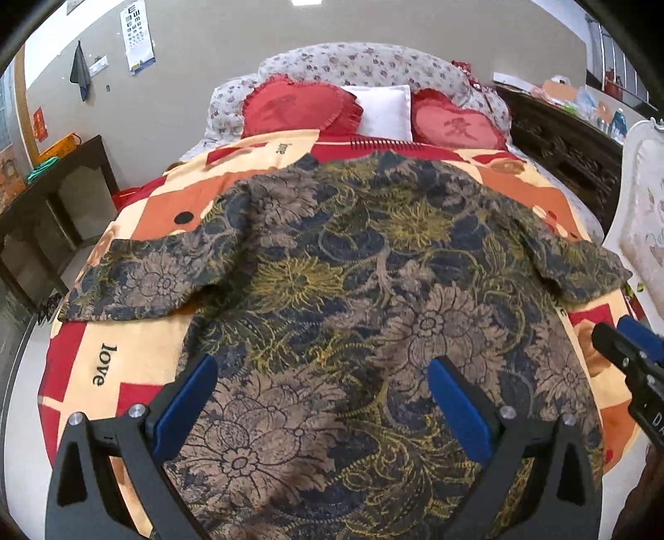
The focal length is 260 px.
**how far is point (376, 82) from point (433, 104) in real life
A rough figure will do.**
9in

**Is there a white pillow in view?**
yes

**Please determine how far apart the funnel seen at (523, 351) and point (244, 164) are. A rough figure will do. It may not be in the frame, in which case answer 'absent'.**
absent

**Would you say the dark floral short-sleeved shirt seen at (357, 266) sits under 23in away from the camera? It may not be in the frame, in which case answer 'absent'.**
yes

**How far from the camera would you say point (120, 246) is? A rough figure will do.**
11in

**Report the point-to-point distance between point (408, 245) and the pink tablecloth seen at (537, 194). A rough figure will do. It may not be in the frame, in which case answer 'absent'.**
absent

